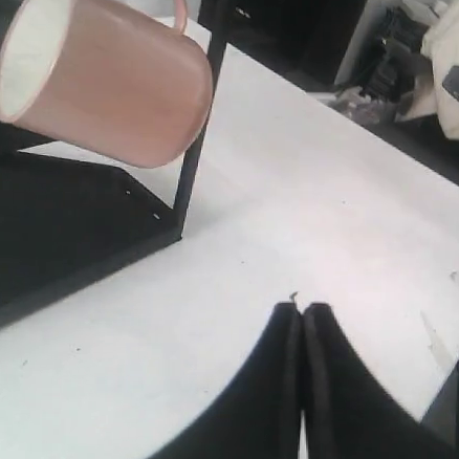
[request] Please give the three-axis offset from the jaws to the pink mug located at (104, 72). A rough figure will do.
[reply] 9 centimetres left, then 4 centimetres up, then 15 centimetres forward
